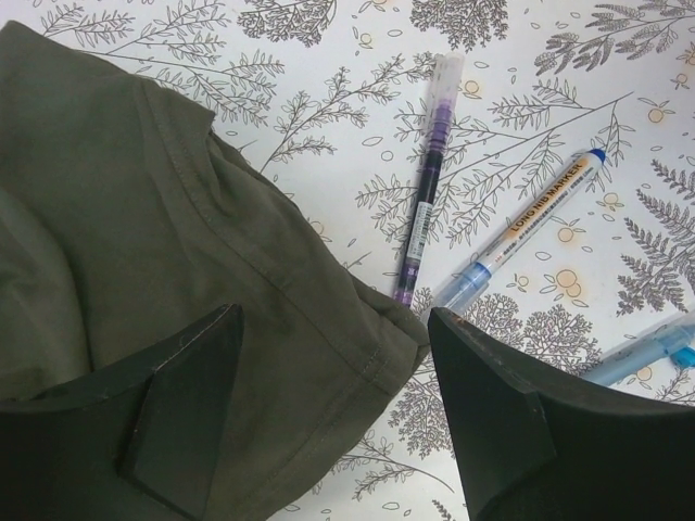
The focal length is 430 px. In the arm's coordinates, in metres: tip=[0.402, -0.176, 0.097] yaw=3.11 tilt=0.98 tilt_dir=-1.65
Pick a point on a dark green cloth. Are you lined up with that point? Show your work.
Dark green cloth: at (138, 223)
Spot straight below the gripper: (329, 314)
Offset right in the image ≈ -0.088 m
Offset up in the image ≈ 0.041 m
Image right, in the arm's axes = (cos(yaw), sin(yaw)) = (cos(3.11), sin(3.11)) = (-1.000, 0.032)
Image up, in the arm's axes = (-sin(yaw), cos(yaw)) = (-0.032, -1.000)
Move = offset right × image right + offset up × image up = -0.088 × (-1.000, 0.032) + 0.041 × (-0.032, -1.000) = (0.087, -0.044) m
New position = tip + move = (0.402, -0.176) + (0.087, -0.044) = (0.489, -0.220) m
Length of the move = √(0.087² + (-0.044)²) = 0.097 m
Lined up (within 0.02 m)? 0.097 ≥ 0.02, so no
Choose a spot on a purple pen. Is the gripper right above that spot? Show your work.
Purple pen: at (450, 65)
Spot straight below the gripper: (329, 314)
Offset right in the image ≈ 0.065 m
Offset up in the image ≈ 0.134 m
Image right, in the arm's axes = (cos(yaw), sin(yaw)) = (cos(3.11), sin(3.11)) = (-1.000, 0.032)
Image up, in the arm's axes = (-sin(yaw), cos(yaw)) = (-0.032, -1.000)
Move = offset right × image right + offset up × image up = 0.065 × (-1.000, 0.032) + 0.134 × (-0.032, -1.000) = (-0.069, -0.132) m
New position = tip + move = (0.402, -0.176) + (-0.069, -0.132) = (0.333, -0.308) m
Length of the move = √((-0.069)² + (-0.132)²) = 0.149 m
Lined up (within 0.02 m)? 0.149 ≥ 0.02, so no
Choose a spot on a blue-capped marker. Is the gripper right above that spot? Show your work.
Blue-capped marker: at (459, 293)
Spot straight below the gripper: (329, 314)
Offset right in the image ≈ 0.068 m
Offset up in the image ≈ 0.011 m
Image right, in the arm's axes = (cos(yaw), sin(yaw)) = (cos(3.11), sin(3.11)) = (-1.000, 0.032)
Image up, in the arm's axes = (-sin(yaw), cos(yaw)) = (-0.032, -1.000)
Move = offset right × image right + offset up × image up = 0.068 × (-1.000, 0.032) + 0.011 × (-0.032, -1.000) = (-0.068, -0.009) m
New position = tip + move = (0.402, -0.176) + (-0.068, -0.009) = (0.334, -0.185) m
Length of the move = √((-0.068)² + (-0.009)²) = 0.069 m
Lined up (within 0.02 m)? 0.069 ≥ 0.02, so no
